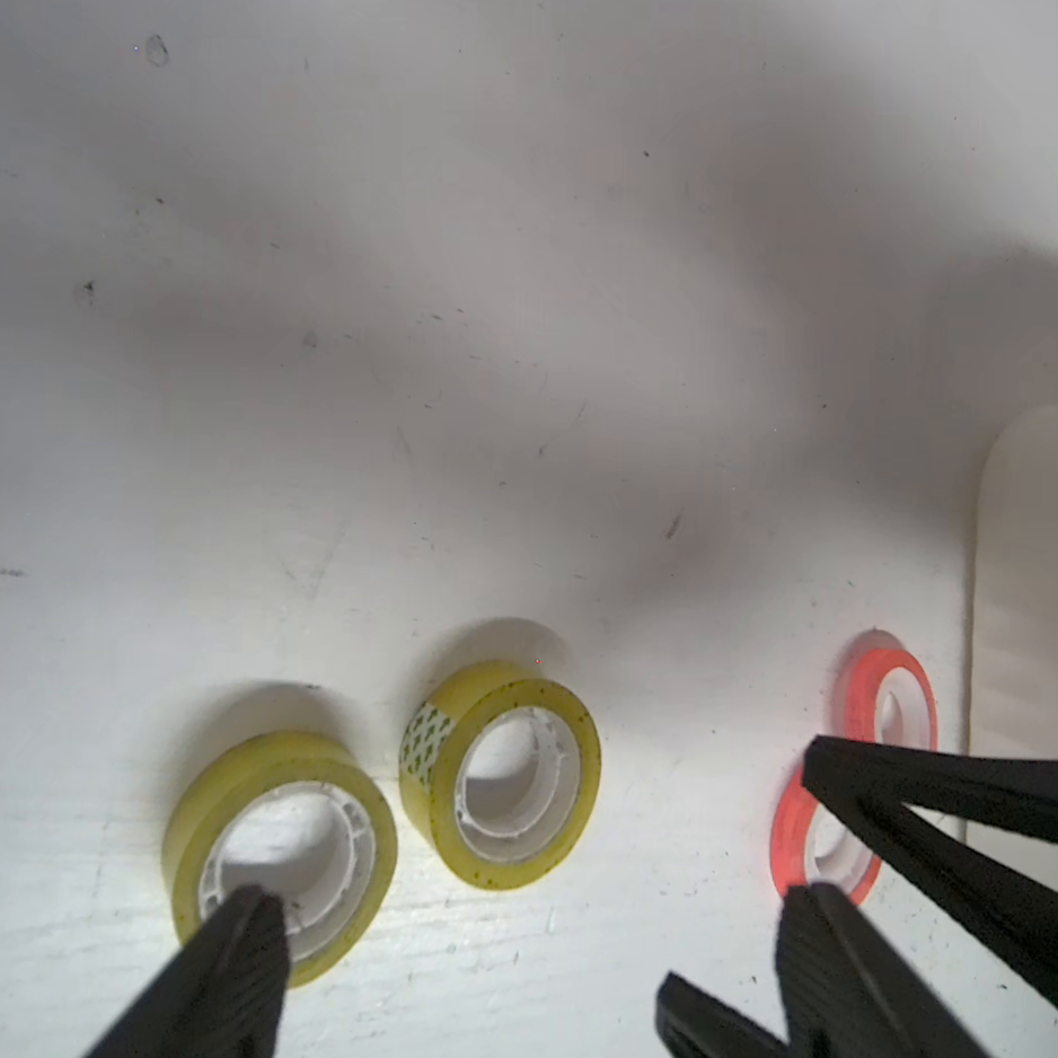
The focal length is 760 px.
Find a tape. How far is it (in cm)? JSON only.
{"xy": [501, 721], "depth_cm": 18.4}
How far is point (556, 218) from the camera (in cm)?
20.2
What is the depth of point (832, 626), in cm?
26.7
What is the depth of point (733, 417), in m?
0.239
